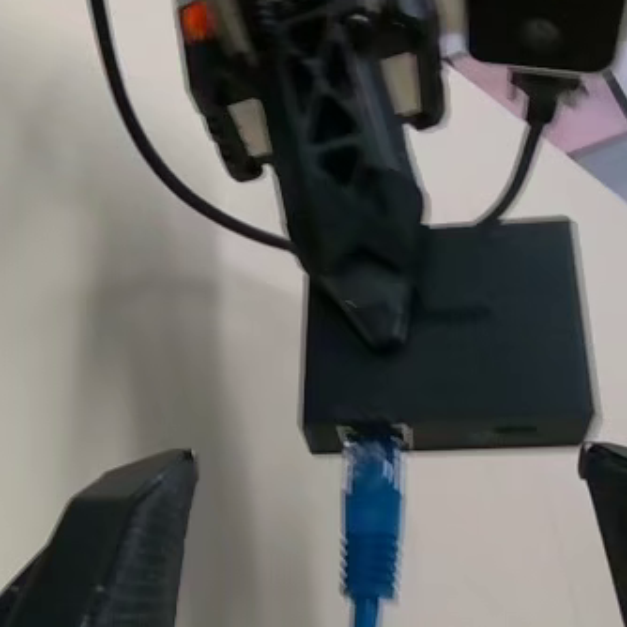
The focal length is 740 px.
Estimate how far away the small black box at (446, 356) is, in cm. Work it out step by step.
Physical size ≈ 4.4 cm
Edges: (442, 230), (450, 450)
Apparent size = √((450 - 442)² + (450 - 230)²) = 220 px
Depth = focal length · physical size / apparent size = 740 · 4.4 / 220 = 14.8 cm
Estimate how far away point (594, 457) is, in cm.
10.2
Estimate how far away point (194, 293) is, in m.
0.30
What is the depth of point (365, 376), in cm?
14.1
